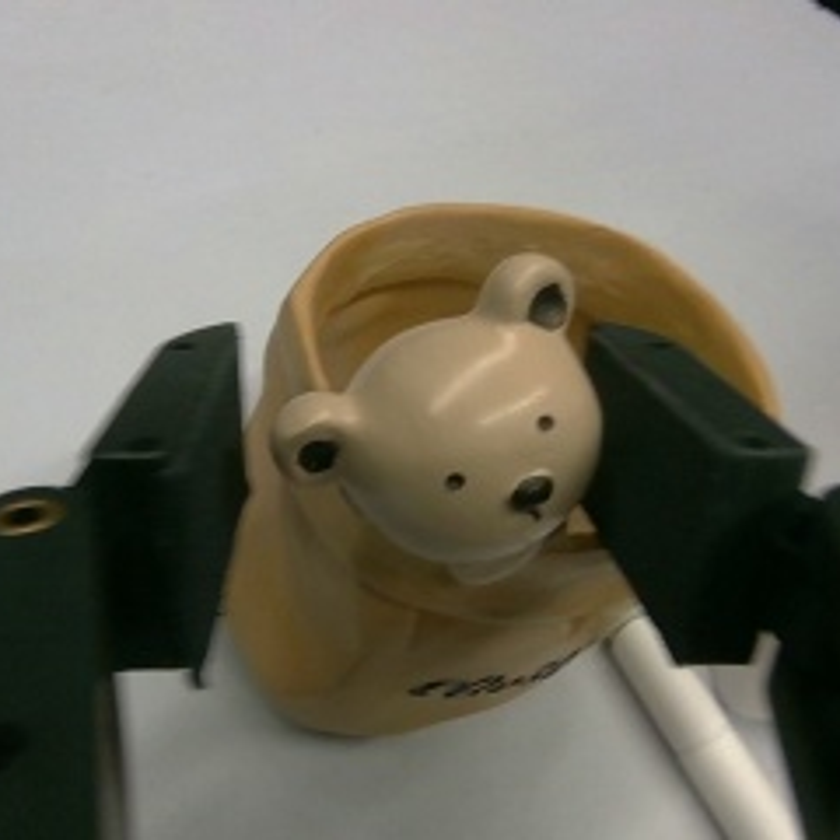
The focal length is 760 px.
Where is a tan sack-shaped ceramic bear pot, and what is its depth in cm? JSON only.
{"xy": [425, 586], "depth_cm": 9.2}
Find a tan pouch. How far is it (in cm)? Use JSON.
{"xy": [390, 649], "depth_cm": 10.4}
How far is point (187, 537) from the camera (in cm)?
7.7
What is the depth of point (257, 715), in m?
0.15
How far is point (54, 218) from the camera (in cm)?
21.9
